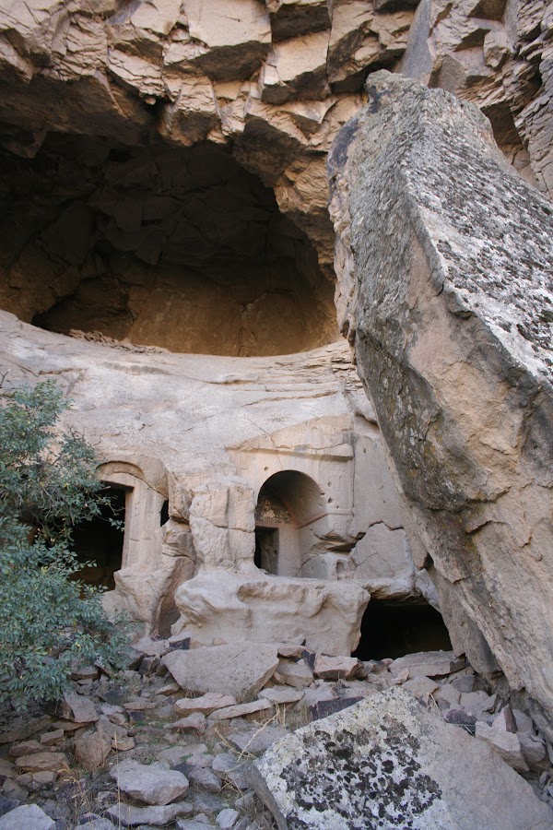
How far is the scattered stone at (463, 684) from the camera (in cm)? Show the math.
Edge pixels: (451, 683), (476, 683)
True size ≈ 17.8 cm
Size in the image = 476 − 451 = 25 px
Focal length ≈ 680 px
Depth = focal length × true size ÷ size in the image = 680 × 17.8 ÷ 25 = 484.2 cm
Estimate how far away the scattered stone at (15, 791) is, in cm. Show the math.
Edge pixels: (2, 784), (25, 801)
True size ≈ 15.1 cm
Size in the image = √((25 − 2)² + (801 − 784)²) = 29 px
Depth = focal length × true size ÷ size in the image = 680 × 15.1 ÷ 29 = 354.1 cm
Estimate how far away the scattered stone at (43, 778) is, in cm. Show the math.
Edge pixels: (32, 776), (57, 776)
True size ≈ 13.7 cm
Size in the image = 57 − 32 = 25 px
Depth = focal length × true size ÷ size in the image = 680 × 13.7 ÷ 25 = 372.6 cm
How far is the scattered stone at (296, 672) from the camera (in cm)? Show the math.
Edge pixels: (273, 675), (313, 675)
True size ≈ 30.7 cm
Size in the image = 313 − 273 = 40 px
Depth = focal length × true size ÷ size in the image = 680 × 30.7 ÷ 40 = 521.9 cm
